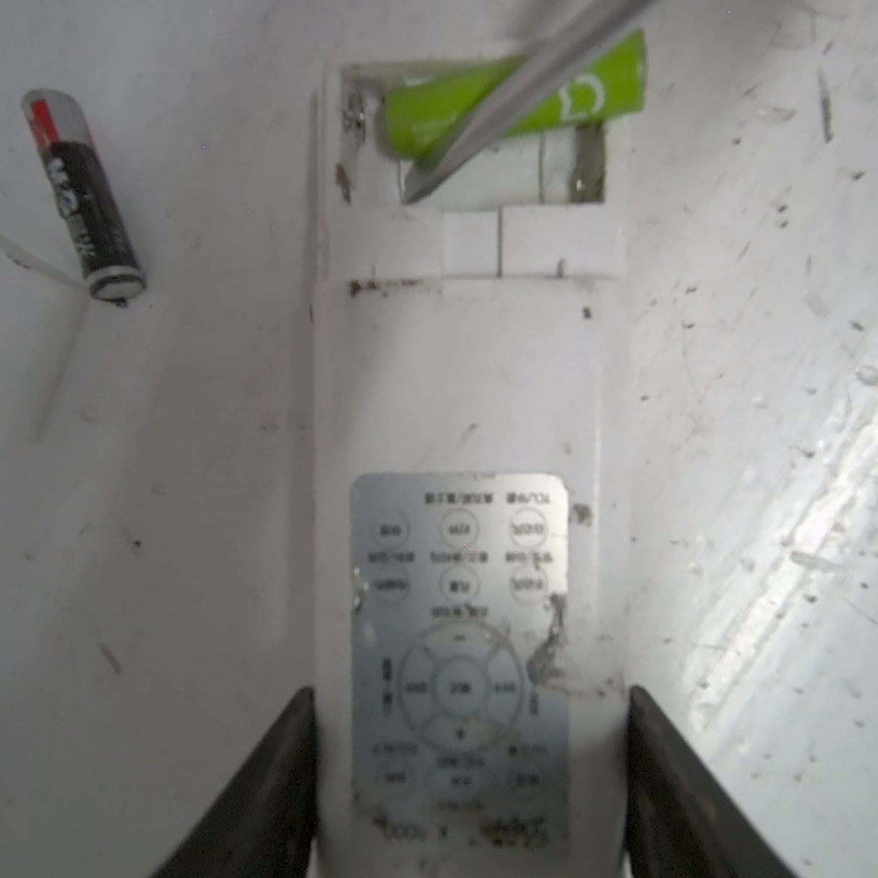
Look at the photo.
From the camera's view, a person staring at the green battery seen at (601, 93) hears 'look at the black battery seen at (114, 279)'. Which way do they turn, right or left? Format: JSON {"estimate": "left"}
Would taping a card over the left half of the image leave the green battery seen at (601, 93) mostly uncovered? Format: JSON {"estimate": "yes"}
Scanning sideways across the image, starting from which edge, right or left, would the black battery seen at (114, 279) turn up later? Format: JSON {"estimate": "right"}
